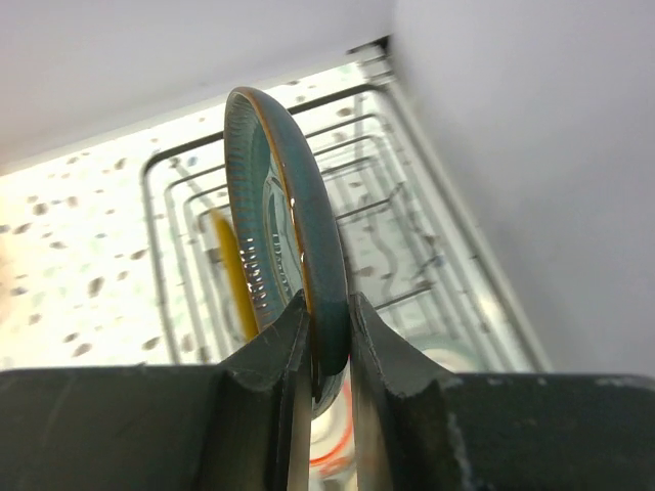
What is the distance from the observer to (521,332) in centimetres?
41.7

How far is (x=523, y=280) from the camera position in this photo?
1.404 feet

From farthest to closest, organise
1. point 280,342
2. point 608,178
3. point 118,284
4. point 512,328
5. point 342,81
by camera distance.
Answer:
point 342,81
point 118,284
point 512,328
point 608,178
point 280,342

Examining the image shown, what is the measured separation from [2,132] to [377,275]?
50.7 cm

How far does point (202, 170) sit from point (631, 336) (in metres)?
0.476

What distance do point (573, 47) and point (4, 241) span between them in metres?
0.622

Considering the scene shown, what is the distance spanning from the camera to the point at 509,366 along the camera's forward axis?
1.319 ft

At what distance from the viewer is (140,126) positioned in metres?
0.540

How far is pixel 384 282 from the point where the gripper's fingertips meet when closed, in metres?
0.294

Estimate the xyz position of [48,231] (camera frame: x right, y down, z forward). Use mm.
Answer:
(-351, -25, 487)

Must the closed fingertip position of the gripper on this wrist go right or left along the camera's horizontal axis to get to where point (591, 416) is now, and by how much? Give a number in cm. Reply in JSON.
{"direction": "right", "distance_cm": 2.2}

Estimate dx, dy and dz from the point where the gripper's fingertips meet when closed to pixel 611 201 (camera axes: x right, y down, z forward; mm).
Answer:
(200, -55, 138)

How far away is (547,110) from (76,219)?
1.719 feet

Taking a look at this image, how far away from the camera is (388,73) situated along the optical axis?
0.560 metres

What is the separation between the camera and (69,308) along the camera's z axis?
1.478 ft

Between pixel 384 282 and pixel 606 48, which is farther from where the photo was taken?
pixel 384 282

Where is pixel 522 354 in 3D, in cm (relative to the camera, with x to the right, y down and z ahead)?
(19.1, 10.5, 40.8)

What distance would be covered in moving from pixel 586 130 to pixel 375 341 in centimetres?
28.3

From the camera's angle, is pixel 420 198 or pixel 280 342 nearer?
pixel 280 342

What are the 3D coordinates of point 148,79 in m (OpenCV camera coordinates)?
(-0.239, -0.221, 0.511)

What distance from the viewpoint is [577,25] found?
269mm

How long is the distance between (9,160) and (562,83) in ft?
2.152

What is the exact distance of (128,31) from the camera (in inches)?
17.74

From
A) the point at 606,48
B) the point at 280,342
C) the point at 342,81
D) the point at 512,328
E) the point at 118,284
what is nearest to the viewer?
the point at 280,342

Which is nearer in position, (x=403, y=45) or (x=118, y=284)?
(x=118, y=284)

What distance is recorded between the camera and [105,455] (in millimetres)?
30

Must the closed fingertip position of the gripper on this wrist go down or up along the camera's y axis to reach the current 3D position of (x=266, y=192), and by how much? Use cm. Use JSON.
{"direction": "up", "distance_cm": 4.8}
